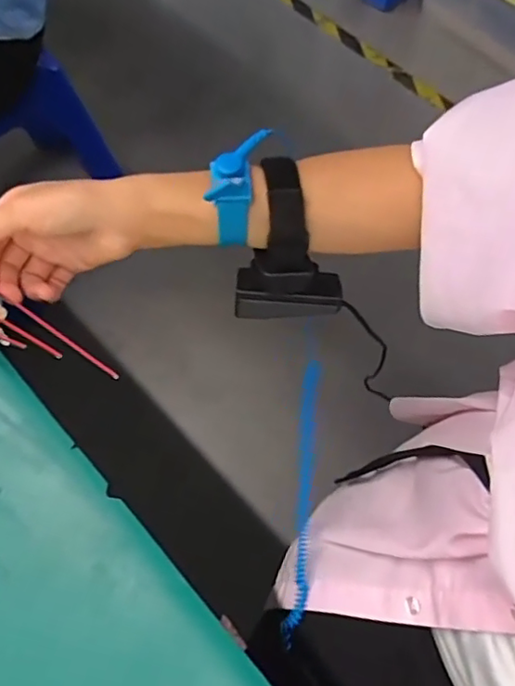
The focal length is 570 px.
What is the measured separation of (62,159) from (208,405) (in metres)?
0.611

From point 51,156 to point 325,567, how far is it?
3.628 feet

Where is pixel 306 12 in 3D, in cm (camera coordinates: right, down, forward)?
(13.7, -89.6, 153.4)

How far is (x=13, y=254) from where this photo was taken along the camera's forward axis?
1.261ft

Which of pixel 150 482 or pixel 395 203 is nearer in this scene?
pixel 395 203

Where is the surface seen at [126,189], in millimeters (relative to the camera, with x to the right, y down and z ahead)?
(-76, -91, 343)

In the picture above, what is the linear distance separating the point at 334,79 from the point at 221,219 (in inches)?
50.11

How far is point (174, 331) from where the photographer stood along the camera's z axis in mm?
1165

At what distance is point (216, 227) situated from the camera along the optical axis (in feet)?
1.180

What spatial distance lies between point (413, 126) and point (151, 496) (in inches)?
41.64

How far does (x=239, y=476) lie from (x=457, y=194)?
828 millimetres

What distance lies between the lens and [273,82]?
58.31 inches

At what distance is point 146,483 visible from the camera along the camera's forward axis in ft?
3.486

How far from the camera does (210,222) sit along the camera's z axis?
35.6 centimetres

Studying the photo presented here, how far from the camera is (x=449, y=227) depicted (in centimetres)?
29.3

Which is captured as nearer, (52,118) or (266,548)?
(52,118)

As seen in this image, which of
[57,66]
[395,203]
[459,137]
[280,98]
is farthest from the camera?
[280,98]

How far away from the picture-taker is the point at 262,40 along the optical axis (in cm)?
148.3

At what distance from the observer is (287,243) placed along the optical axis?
35.5 cm

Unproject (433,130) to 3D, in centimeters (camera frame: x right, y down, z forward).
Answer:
(9.4, -11.3, 29.8)

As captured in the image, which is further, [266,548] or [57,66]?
[266,548]

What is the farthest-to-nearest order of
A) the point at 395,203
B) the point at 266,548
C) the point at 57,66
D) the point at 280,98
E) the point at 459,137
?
1. the point at 280,98
2. the point at 266,548
3. the point at 57,66
4. the point at 395,203
5. the point at 459,137

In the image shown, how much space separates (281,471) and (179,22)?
1.148m
